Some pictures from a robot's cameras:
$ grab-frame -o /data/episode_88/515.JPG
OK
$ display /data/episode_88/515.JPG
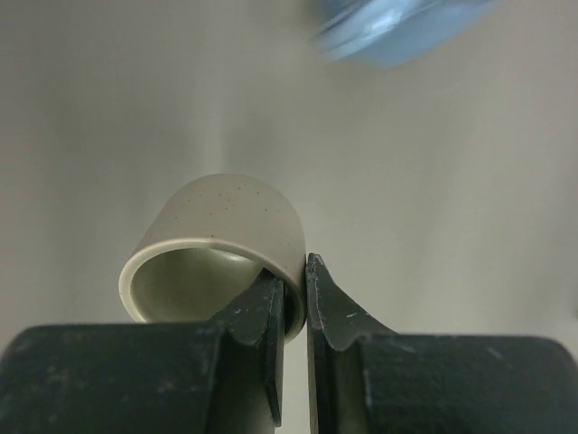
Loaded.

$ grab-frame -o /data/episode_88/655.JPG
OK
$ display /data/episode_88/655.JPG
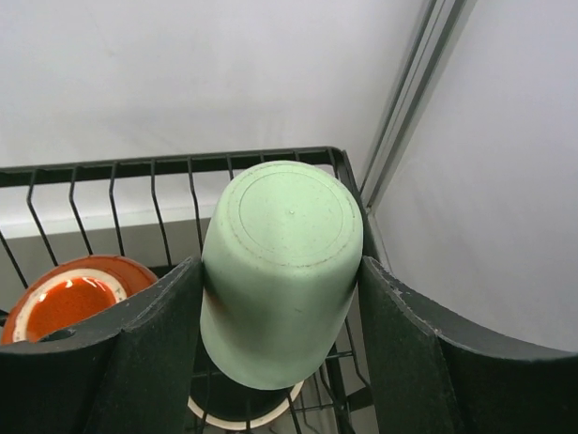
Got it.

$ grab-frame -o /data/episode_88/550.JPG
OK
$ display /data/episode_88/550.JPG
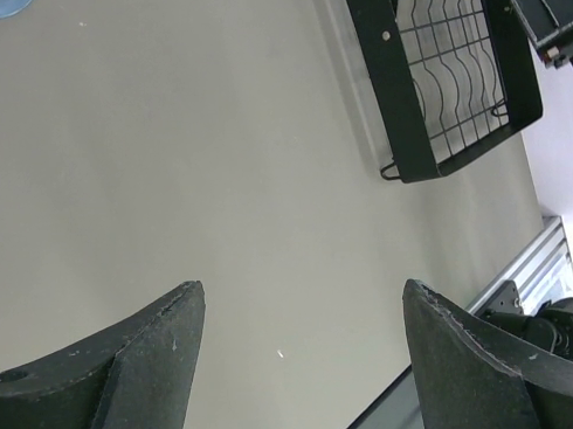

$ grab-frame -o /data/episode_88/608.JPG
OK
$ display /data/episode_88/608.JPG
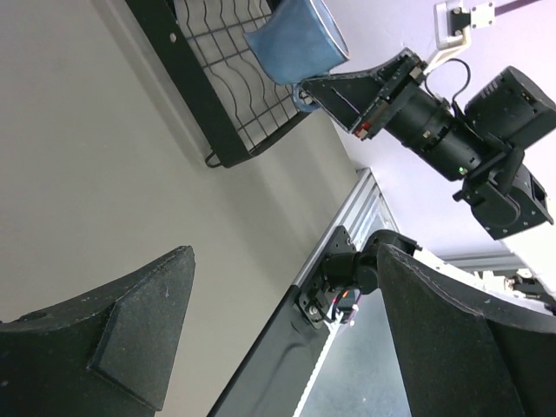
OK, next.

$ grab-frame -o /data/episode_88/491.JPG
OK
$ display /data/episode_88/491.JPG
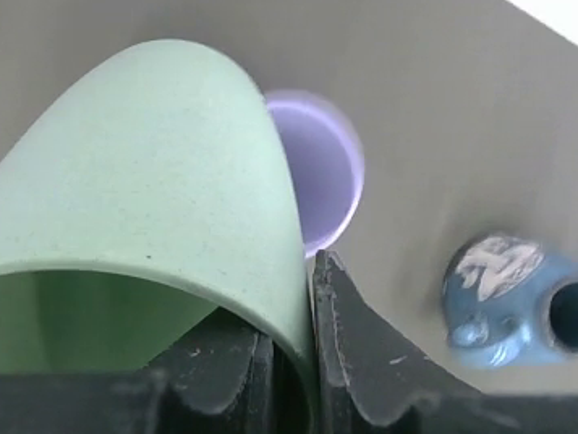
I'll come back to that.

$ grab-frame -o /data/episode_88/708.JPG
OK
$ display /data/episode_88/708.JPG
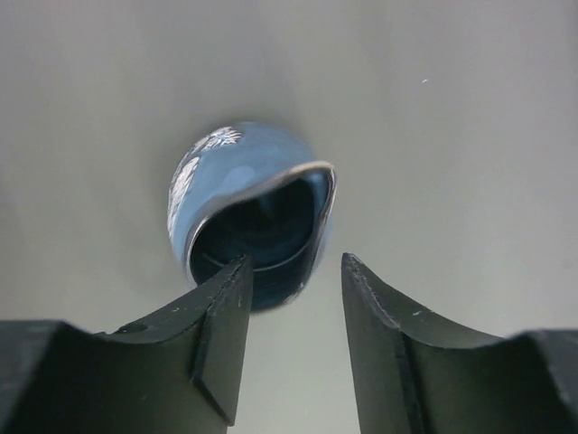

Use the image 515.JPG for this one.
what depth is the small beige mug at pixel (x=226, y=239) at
I'd say 10.4cm.
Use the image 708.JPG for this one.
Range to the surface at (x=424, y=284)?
Looks like 24.8cm.
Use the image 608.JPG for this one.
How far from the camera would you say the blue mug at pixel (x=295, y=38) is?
It's about 34.7cm away.
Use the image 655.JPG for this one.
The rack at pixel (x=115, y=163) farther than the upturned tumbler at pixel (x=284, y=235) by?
Approximately 9.6cm.
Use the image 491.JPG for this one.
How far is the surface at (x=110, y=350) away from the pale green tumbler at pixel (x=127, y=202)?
Estimated: 6.6cm.
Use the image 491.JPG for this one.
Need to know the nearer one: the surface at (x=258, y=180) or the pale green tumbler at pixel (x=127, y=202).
Looks like the pale green tumbler at pixel (x=127, y=202).
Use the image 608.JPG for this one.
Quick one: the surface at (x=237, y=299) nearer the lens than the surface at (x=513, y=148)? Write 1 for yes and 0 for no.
0
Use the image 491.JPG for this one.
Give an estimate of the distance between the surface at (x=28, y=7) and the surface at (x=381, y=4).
22.9cm
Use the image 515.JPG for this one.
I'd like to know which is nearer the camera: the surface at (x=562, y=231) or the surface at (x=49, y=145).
The surface at (x=49, y=145) is nearer.
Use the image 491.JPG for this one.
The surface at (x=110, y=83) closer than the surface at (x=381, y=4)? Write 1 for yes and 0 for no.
1
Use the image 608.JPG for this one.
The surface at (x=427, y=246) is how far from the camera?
I'd estimate 87.0cm.
